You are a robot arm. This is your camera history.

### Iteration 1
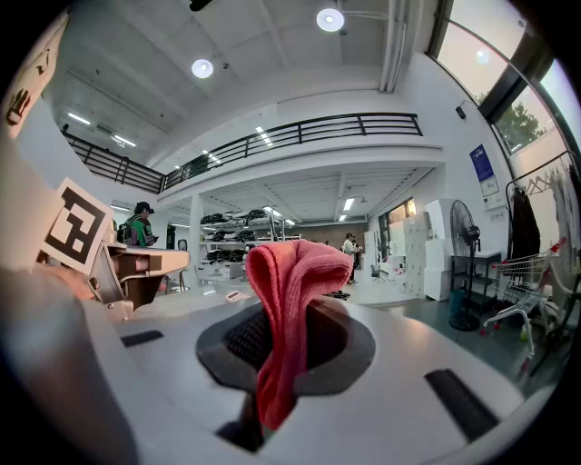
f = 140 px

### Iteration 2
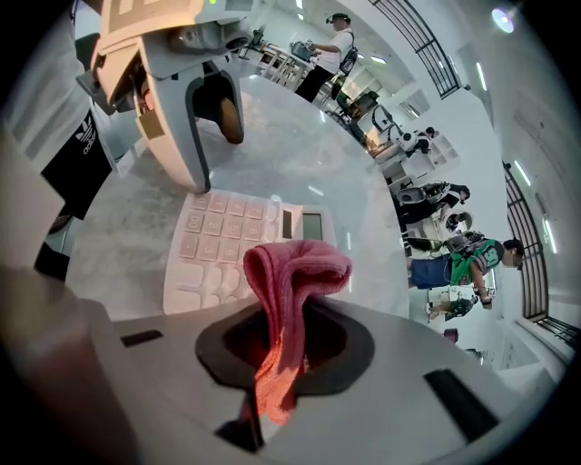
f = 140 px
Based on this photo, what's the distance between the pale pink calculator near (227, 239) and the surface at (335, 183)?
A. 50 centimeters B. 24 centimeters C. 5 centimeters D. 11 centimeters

B. 24 centimeters

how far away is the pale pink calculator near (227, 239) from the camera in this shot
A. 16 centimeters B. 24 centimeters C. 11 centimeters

C. 11 centimeters

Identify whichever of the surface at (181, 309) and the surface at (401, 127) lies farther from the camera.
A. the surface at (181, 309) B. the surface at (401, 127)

B. the surface at (401, 127)

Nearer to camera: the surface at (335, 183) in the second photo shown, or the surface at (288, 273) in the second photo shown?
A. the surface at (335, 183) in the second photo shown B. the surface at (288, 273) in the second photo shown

B. the surface at (288, 273) in the second photo shown

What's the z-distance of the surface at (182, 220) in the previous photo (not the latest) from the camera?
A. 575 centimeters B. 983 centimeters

A. 575 centimeters

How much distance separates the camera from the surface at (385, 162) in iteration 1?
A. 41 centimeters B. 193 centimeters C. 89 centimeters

B. 193 centimeters

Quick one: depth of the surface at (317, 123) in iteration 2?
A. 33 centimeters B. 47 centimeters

A. 33 centimeters

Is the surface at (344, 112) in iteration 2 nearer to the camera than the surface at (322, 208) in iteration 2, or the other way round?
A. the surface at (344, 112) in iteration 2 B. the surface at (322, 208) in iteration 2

B. the surface at (322, 208) in iteration 2

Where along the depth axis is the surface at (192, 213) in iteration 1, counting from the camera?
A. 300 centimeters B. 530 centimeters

A. 300 centimeters

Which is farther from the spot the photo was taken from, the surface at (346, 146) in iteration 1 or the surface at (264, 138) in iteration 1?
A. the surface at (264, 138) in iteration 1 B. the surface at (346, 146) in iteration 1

A. the surface at (264, 138) in iteration 1

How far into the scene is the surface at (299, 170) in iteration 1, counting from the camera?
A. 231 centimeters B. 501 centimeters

A. 231 centimeters

